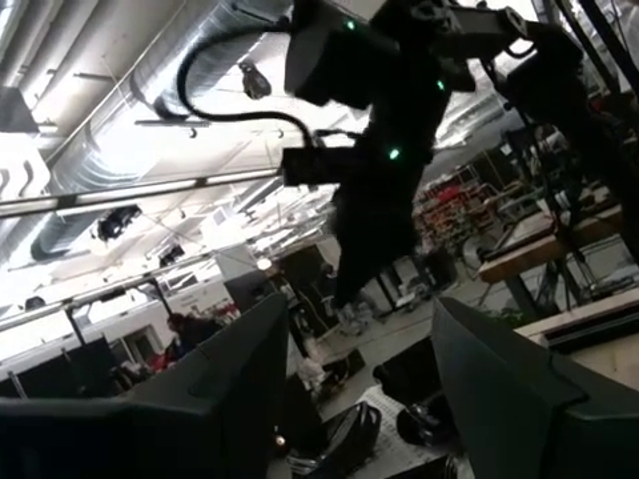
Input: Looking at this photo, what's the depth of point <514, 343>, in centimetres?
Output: Approx. 7.8 cm.
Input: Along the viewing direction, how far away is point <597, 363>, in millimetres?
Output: Approx. 575 mm.
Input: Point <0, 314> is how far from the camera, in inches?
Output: Approx. 167.4 in.
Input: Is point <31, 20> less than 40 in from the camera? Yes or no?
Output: No.
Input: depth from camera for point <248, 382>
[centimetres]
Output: Approx. 6.7 cm.
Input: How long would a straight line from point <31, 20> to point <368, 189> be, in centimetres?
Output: Approx. 259.4 cm.
